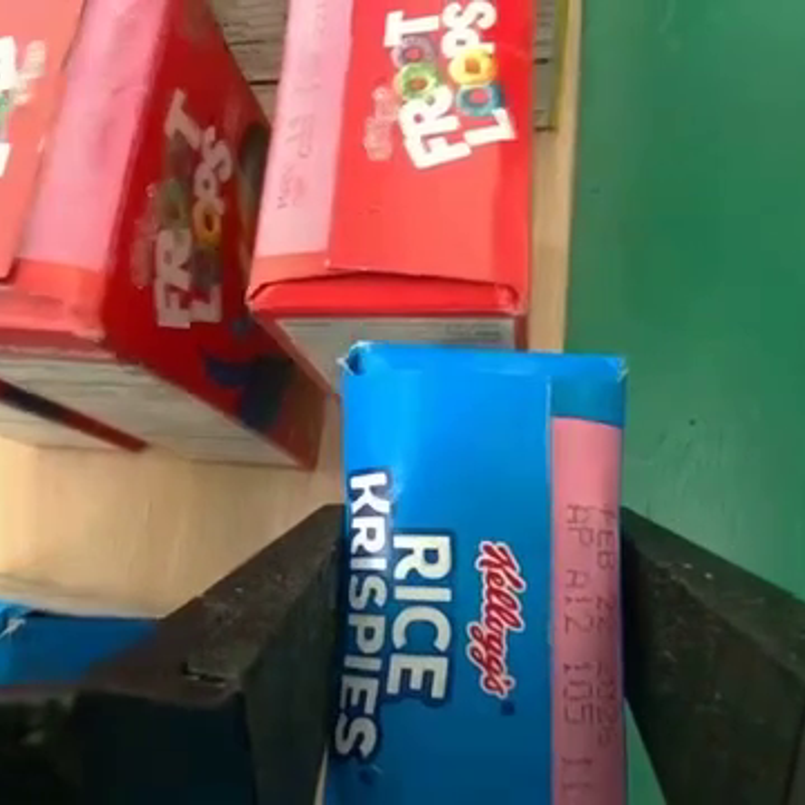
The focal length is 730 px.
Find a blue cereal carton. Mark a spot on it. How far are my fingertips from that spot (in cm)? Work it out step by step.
Where the fingertips would meet: at (476, 536), depth ≈ 11.0 cm
Blue cereal carton: at (479, 593), depth ≈ 8.6 cm
Forward = object depth − fingertip depth = 8.6 − 11.0 = -2.4 cm
Right of the fingertips ≈ -0.2 cm
Down from the fingertips ≈ 0.3 cm
Straight-line distance = √(forward² + right² + down²) = √((-2.4)² + (-0.2)² + 0.3²) = 2.4 cm
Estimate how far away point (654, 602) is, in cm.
8.4
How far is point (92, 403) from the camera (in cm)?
15.8
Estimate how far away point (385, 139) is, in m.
0.109
